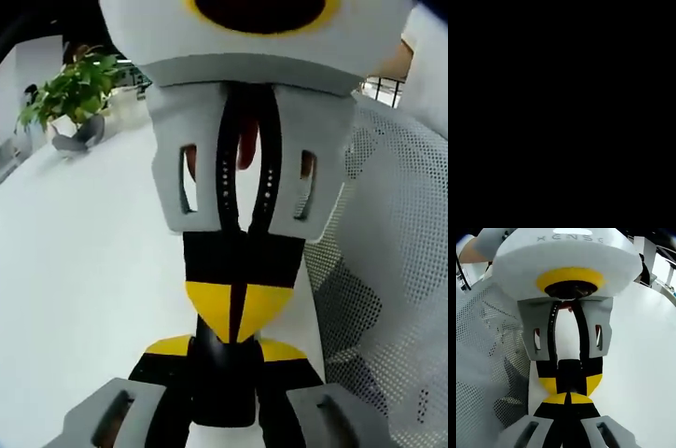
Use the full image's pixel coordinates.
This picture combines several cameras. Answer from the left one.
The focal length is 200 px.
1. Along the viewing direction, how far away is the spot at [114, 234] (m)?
0.197m.
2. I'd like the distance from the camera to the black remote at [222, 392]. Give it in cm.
7.8cm.
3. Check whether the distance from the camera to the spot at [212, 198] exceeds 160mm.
Nope.
